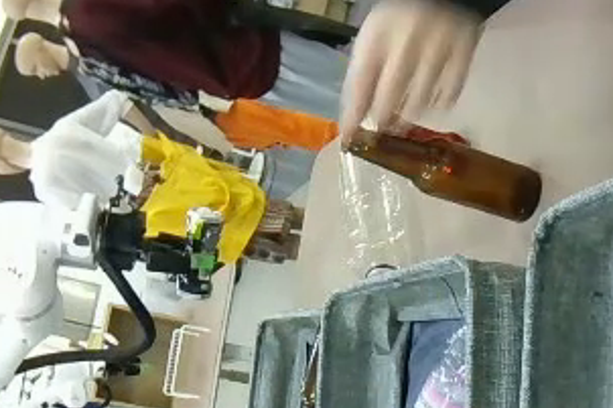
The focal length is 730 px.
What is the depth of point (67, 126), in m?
2.647
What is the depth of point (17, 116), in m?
5.874
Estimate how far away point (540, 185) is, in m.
0.687
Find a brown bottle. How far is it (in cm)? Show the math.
Position in the image: (457, 173)
Edge pixels: (352, 139), (539, 201)
Size in the image = √((539 − 352)² + (201 − 139)²) = 197 px
Real size ≈ 18.6 cm
Depth = focal length × real size / size in the image = 730 × 18.6 / 197 = 68.9 cm
